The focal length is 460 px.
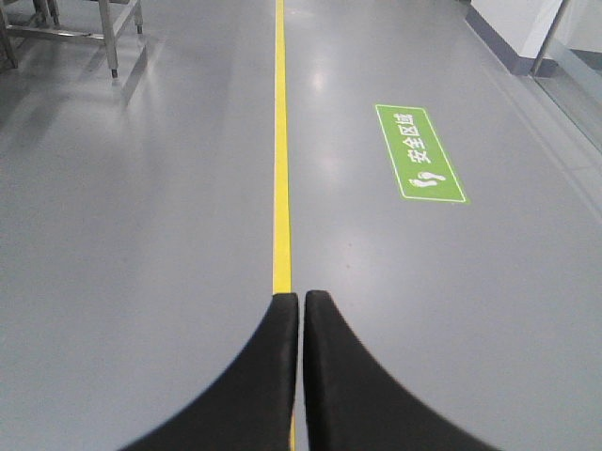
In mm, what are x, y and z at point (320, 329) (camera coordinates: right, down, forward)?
(4, 24, 94)

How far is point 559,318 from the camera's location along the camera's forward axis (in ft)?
4.819

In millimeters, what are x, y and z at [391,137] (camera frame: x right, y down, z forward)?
(425, -342, 2164)

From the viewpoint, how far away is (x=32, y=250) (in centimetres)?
140.7

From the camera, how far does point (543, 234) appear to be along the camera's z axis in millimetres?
1772

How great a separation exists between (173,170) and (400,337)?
1.029 metres

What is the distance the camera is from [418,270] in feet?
5.071

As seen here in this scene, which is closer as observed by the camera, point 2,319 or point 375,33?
point 2,319

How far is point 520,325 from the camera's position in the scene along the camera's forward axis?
4.677ft

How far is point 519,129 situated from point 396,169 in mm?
865

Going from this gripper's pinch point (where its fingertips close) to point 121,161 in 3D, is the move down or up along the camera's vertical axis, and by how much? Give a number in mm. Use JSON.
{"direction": "up", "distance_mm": 220}

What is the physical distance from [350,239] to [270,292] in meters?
0.375

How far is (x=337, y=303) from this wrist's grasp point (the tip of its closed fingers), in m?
1.300

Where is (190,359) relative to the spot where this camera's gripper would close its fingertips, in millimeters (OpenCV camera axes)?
(-284, 355, 1082)

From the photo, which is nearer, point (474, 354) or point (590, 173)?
point (474, 354)

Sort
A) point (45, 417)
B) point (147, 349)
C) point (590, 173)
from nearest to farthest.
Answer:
point (45, 417) < point (147, 349) < point (590, 173)

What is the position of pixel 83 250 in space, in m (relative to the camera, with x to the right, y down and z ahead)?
(-0.665, 0.122, 1.430)

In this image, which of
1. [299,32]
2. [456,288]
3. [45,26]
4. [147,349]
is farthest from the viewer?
[299,32]

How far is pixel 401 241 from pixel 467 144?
0.841m

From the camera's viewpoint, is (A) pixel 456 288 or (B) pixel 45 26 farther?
(B) pixel 45 26

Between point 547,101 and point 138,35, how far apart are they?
7.786ft

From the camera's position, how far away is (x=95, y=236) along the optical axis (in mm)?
1482

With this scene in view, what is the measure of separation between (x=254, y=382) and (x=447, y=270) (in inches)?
62.15

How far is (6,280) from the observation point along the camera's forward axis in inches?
51.85

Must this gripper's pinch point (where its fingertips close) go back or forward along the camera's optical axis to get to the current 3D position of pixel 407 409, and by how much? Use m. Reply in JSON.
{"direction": "back", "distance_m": 0.052}

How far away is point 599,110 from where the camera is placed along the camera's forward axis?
2.415 metres

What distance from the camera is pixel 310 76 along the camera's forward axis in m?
2.542
